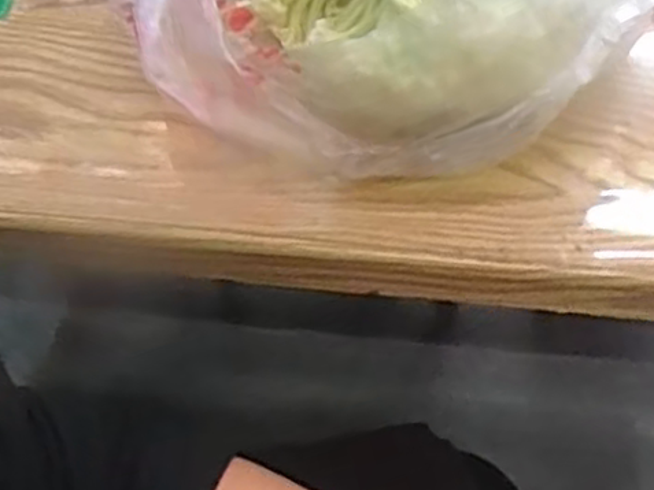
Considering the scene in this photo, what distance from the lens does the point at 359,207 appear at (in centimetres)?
40.6

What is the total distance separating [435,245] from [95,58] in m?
0.217

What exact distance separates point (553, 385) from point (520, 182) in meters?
0.781

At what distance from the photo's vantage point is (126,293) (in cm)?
115.5

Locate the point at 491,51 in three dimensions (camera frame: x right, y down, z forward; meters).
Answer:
(0.071, -0.083, 0.352)

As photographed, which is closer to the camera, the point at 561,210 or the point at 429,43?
the point at 429,43

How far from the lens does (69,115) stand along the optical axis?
44.7cm

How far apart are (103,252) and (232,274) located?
6.1 cm

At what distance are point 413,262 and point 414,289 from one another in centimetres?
1.7

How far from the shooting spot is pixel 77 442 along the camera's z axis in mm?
389

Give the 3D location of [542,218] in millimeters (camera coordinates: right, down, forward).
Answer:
(104, -13, 396)

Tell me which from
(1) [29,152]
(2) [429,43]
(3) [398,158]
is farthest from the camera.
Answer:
(1) [29,152]

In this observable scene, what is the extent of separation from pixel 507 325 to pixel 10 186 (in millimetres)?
848

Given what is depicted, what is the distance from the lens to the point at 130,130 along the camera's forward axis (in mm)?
438

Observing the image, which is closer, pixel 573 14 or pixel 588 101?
pixel 573 14

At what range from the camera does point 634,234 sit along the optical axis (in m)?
0.387

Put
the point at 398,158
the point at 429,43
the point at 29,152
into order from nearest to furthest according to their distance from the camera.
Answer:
the point at 429,43
the point at 398,158
the point at 29,152

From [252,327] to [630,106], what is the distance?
0.812 metres

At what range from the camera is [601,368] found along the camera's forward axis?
3.686 ft

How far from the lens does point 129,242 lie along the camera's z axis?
0.413 metres

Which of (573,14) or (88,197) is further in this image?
(88,197)

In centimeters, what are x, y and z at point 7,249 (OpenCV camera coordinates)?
(-14.9, 0.1, 42.8)

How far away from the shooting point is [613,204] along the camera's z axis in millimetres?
398
